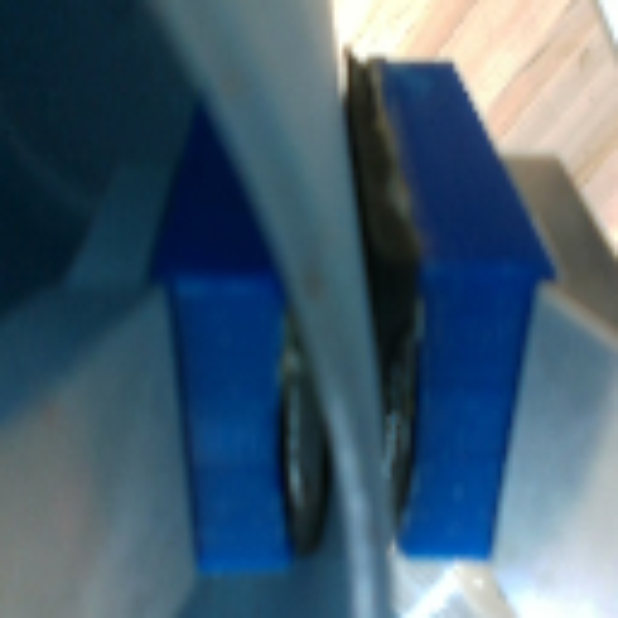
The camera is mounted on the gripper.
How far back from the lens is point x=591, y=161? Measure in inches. 25.6 in
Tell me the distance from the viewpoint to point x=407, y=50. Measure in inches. 23.3 in
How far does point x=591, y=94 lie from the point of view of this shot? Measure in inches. 24.4 in
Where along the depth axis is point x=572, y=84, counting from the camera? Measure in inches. 24.2 in
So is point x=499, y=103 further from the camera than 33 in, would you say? No
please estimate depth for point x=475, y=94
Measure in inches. 24.2 in
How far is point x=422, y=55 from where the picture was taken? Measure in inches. 23.4 in
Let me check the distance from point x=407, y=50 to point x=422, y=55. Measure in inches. 0.6 in
